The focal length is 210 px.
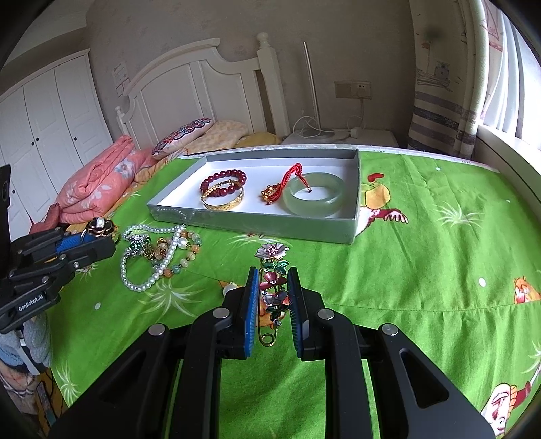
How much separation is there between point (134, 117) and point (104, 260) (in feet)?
5.477

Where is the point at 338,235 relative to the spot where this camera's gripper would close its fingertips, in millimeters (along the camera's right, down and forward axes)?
(60, -26, 56)

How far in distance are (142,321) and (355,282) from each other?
20.3 centimetres

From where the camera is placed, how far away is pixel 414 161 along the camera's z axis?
0.948 feet

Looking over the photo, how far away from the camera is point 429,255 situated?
0.153m

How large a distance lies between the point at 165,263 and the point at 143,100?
1.619m

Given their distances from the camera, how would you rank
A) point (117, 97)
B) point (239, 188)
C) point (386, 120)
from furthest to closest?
1. point (117, 97)
2. point (386, 120)
3. point (239, 188)

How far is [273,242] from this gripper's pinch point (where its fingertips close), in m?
0.086

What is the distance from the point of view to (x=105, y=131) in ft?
5.066

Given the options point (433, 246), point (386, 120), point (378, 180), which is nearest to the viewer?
point (433, 246)

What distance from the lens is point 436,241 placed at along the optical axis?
0.532 feet

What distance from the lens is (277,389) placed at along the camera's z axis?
10.5 centimetres

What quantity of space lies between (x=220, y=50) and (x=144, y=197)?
3.309ft

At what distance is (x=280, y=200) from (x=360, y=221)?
0.103m

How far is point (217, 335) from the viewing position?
69mm

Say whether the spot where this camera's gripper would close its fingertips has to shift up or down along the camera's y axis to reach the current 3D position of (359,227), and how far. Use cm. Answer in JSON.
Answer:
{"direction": "up", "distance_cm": 3.2}

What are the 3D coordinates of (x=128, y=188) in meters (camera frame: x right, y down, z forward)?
(-0.829, -0.201, 0.984)

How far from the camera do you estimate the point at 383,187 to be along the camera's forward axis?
25.0cm

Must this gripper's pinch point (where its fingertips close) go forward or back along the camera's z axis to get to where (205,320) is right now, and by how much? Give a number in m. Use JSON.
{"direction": "back", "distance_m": 0.057}

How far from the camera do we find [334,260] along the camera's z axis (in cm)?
18.0

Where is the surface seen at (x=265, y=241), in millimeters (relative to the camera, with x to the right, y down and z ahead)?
(-6, 19, 217)

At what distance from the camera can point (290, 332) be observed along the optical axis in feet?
0.451

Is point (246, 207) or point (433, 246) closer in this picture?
point (433, 246)

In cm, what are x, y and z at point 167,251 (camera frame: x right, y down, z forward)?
(-12.4, 3.3, 22.3)

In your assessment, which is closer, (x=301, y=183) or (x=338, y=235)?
(x=338, y=235)

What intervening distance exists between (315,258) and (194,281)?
11.9cm

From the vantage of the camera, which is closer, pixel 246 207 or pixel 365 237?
pixel 365 237
